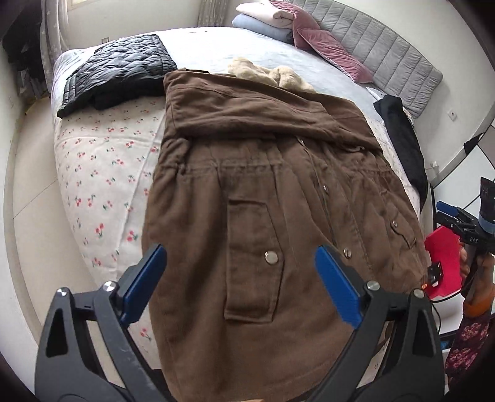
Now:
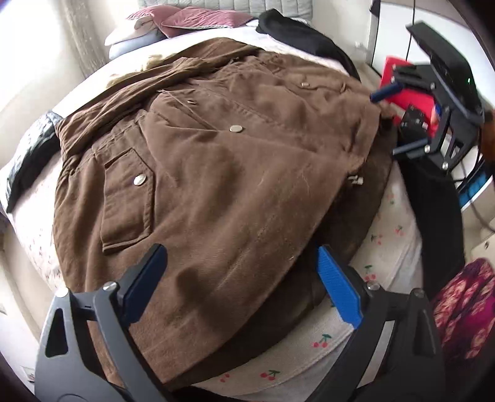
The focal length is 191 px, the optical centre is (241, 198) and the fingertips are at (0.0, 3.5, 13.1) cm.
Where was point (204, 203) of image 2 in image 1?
[318, 319]
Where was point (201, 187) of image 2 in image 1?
[320, 306]
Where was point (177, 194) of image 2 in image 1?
[300, 297]
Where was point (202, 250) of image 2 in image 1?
[309, 351]
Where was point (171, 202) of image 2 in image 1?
[293, 299]
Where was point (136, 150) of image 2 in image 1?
[270, 211]
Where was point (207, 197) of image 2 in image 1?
[321, 316]
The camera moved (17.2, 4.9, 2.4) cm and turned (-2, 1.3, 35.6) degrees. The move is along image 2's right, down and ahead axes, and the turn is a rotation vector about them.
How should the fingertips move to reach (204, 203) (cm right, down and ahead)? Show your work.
Match in image 1: (318, 319)
Lens distortion: too large to triangulate
Depth ≈ 14.5 cm
Right of the camera = (x - centre x) * depth / focal length = (204 - 241) * 14.5 / 191 = -2.8 cm
Down from the camera = (y - centre y) * depth / focal length = (203 - 198) * 14.5 / 191 = 0.4 cm
Offset = (right, down, depth) - fingertips = (-2.8, 0.4, 14.5) - (0.0, 3.5, 13.1) = (-2.8, -3.1, 1.4) cm
Between the fingers? no
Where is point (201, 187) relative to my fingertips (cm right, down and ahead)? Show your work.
Match in image 1: (320, 306)
Lens distortion: too large to triangulate
Depth ≈ 15.3 cm
Right of the camera = (x - centre x) * depth / focal length = (201 - 241) * 15.3 / 191 = -3.2 cm
Down from the camera = (y - centre y) * depth / focal length = (187 - 198) * 15.3 / 191 = -0.9 cm
Offset = (right, down, depth) - fingertips = (-3.2, -0.9, 15.3) - (0.0, 3.5, 13.1) = (-3.2, -4.4, 2.2) cm
Between the fingers? no
